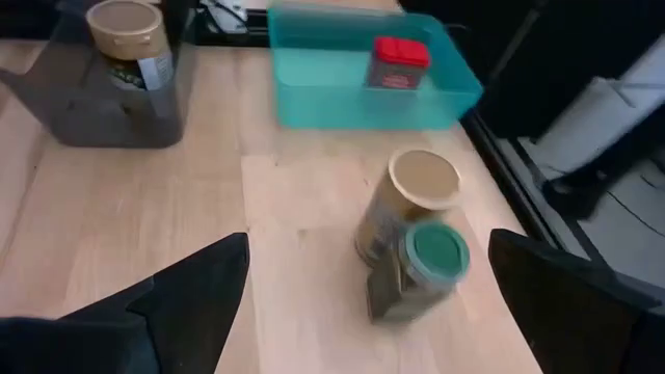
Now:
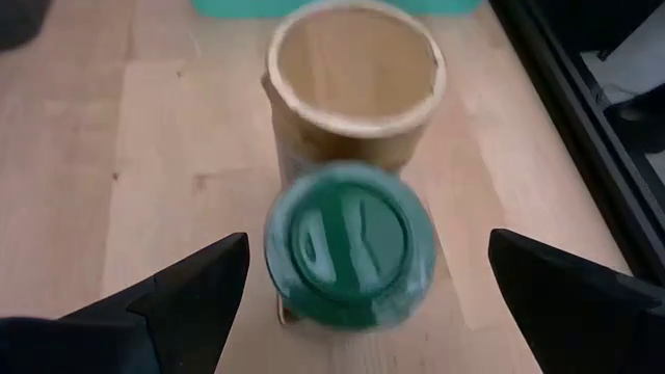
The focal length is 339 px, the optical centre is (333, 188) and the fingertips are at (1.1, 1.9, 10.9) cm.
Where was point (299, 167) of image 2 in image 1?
[395, 224]
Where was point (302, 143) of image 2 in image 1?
[404, 212]
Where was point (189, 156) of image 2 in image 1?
[292, 218]
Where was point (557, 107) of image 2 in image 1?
[505, 186]
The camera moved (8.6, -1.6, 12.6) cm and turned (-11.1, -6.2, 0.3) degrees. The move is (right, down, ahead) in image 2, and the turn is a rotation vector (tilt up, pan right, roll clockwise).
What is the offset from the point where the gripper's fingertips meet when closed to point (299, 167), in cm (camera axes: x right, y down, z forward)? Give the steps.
In image 1: (395, 224)
Lens distortion: small
Corrected for the turn = (395, 224) rotated by (11.1, 6.2, -0.3) degrees = (434, 158)
Shift in x = 434 - 299 = 135 px
Pixels from centre = 434 - 333 = 101 px
Depth = (focal length * move right - pixels from centre * move ahead) / shift = (339 * 8.6 - 101 * 12.6) / 135 = (2915.4 - 1272.6) / 135 = 1642.8 / 135 = 12.2 cm
Right of the camera = (x - centre x) * depth / focal length = (299 - 333) * 12.2 / 339 = -1.2 cm
Down from the camera = (y - centre y) * depth / focal length = (167 - 188) * 12.2 / 339 = -0.8 cm
From the fingertips = (right, down, depth) - fingertips = (-1.2, -0.8, 12.2) - (1.1, 1.9, 10.9) = (-2.3, -2.7, 1.3) cm
Between the fingers? no
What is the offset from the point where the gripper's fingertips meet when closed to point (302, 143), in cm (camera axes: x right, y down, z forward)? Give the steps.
In image 1: (404, 212)
Lens distortion: small
Corrected for the turn = (404, 212) rotated by (11.1, 6.2, -0.3) degrees = (444, 145)
Shift in x = 444 - 302 = 142 px
Pixels from centre = 444 - 333 = 111 px
Depth = (focal length * move right - pixels from centre * move ahead) / shift = (339 * 8.6 - 111 * 12.6) / 142 = (2915.4 - 1398.6) / 142 = 1516.8 / 142 = 10.7 cm
Right of the camera = (x - centre x) * depth / focal length = (302 - 333) * 10.7 / 339 = -1.0 cm
Down from the camera = (y - centre y) * depth / focal length = (143 - 188) * 10.7 / 339 = -1.4 cm
From the fingertips = (right, down, depth) - fingertips = (-1.0, -1.4, 10.7) - (1.1, 1.9, 10.9) = (-2.1, -3.3, -0.2) cm
Between the fingers? no
